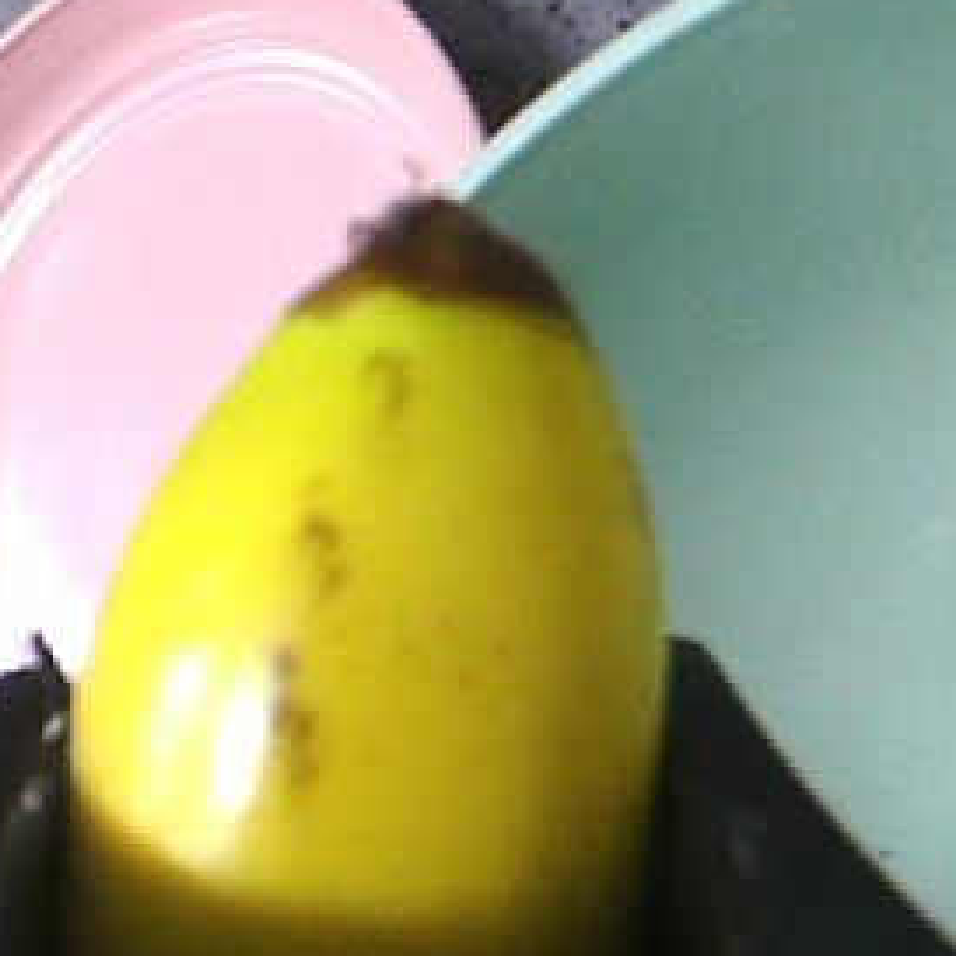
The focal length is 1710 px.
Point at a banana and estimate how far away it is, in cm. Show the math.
Pixel: (376, 681)
Opposite edges: (80, 681), (661, 715)
Apparent span = √((661 - 80)² + (715 - 681)²) = 582 px
Real span ≈ 3.1 cm
Distance = focal length × real span / apparent span = 1710 × 3.1 / 582 = 9.1 cm
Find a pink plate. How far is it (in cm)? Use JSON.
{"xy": [159, 155], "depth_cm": 36.5}
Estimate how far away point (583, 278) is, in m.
0.186
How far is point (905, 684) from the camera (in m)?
0.210
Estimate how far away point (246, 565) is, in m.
0.087
